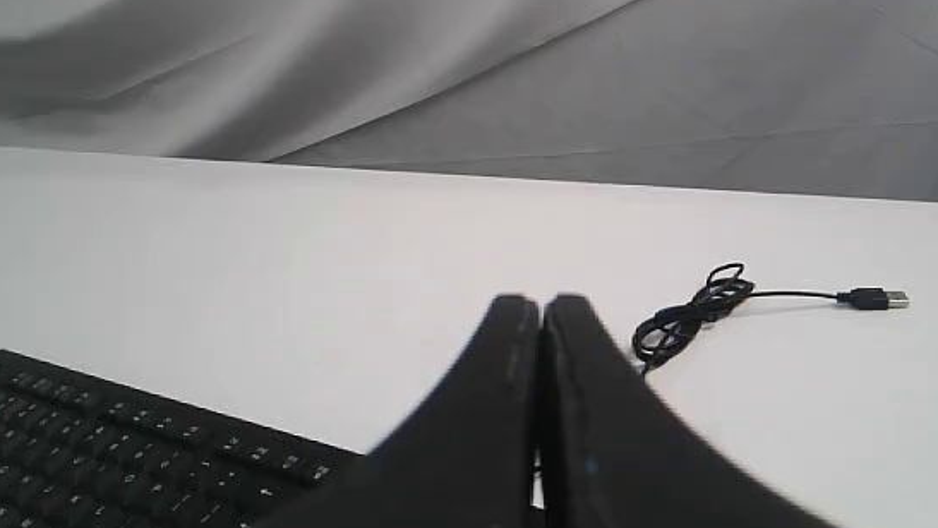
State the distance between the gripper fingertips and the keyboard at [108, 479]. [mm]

Close to 370 mm.

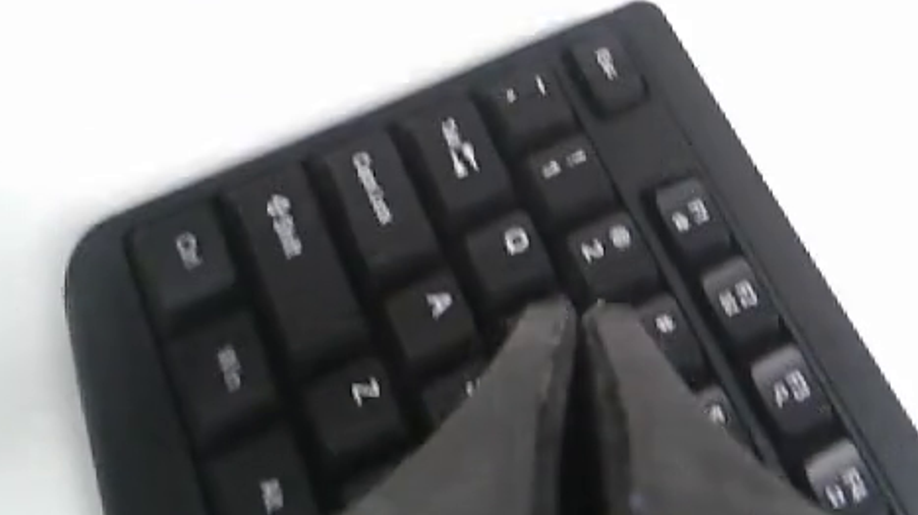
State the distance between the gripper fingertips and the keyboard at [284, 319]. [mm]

Close to 86 mm.

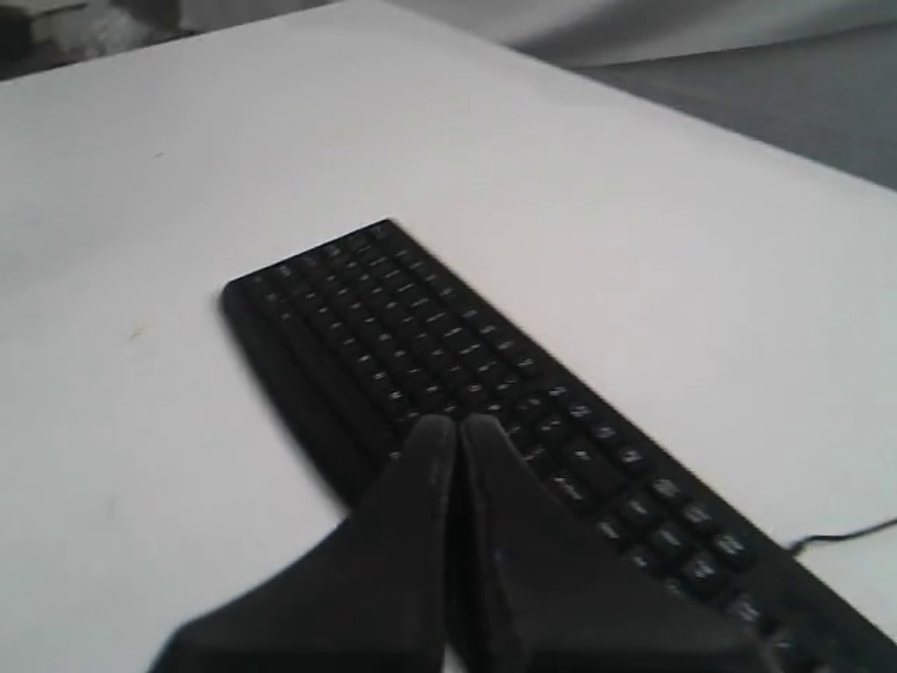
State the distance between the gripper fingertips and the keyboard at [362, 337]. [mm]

Close to 311 mm.

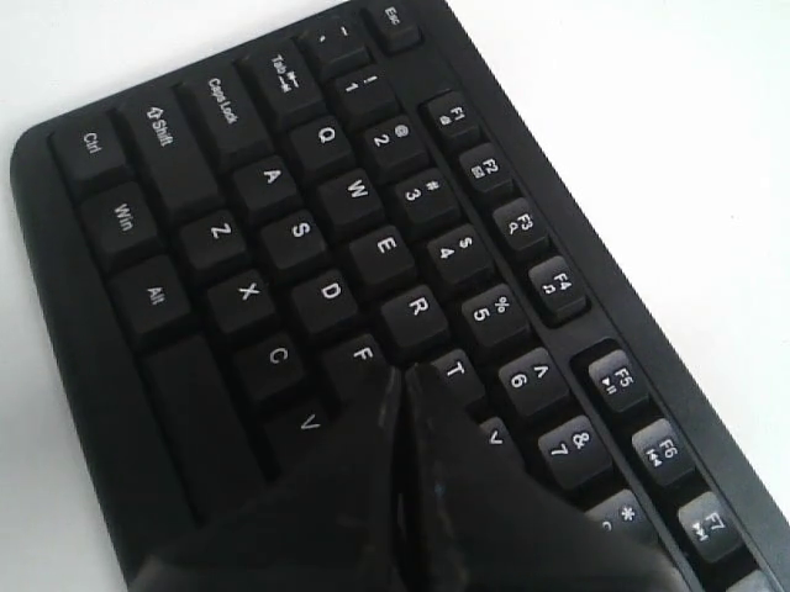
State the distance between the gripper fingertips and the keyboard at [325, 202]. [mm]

Close to 71 mm.

